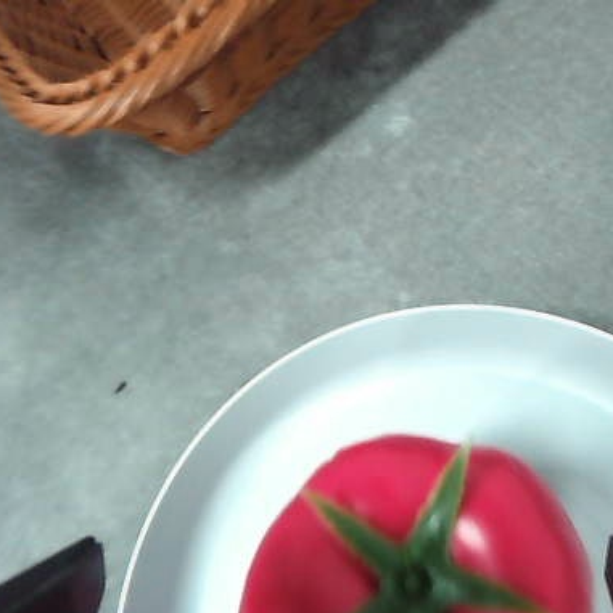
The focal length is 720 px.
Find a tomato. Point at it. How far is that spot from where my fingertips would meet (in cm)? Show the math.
Where the fingertips would meet: pixel (361, 558), depth ≈ 12.3 cm
Tomato: pixel (415, 607), depth ≈ 14.2 cm
Ahead = object depth - fingertip depth = 14.2 - 12.3 = 1.9 cm
Right of the fingertips ≈ 1.1 cm
Down from the fingertips ≈ 1.4 cm
Straight-line distance = √(ahead² + right² + down²) = √(1.9² + 1.1² + 1.4²) = 2.6 cm
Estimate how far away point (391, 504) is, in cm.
15.4
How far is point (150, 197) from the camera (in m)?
0.28
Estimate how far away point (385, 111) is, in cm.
26.6
